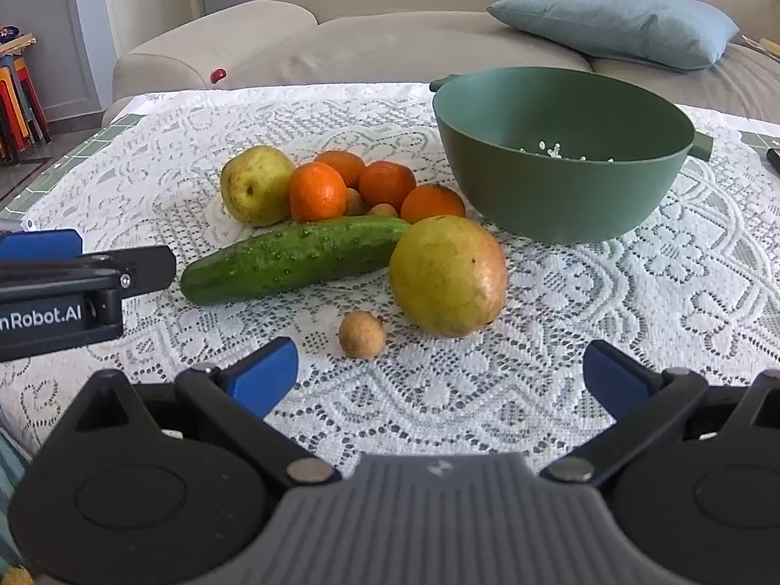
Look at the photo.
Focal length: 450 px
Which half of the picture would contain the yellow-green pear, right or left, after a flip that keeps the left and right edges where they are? Left
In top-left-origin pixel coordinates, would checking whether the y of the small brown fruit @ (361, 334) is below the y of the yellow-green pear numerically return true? No
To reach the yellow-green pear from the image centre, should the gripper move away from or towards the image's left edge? Towards
